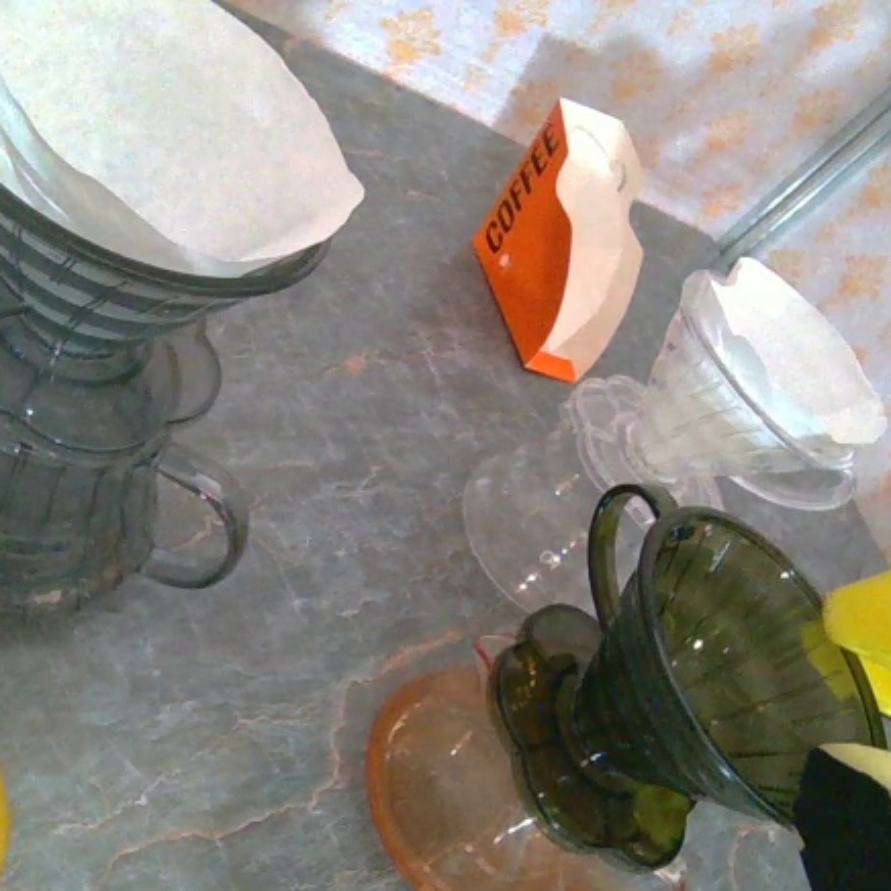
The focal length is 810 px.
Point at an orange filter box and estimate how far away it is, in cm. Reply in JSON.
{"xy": [558, 254], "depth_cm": 52.7}
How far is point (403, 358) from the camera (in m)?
0.497
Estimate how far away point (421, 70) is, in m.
0.699
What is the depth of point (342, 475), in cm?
41.9
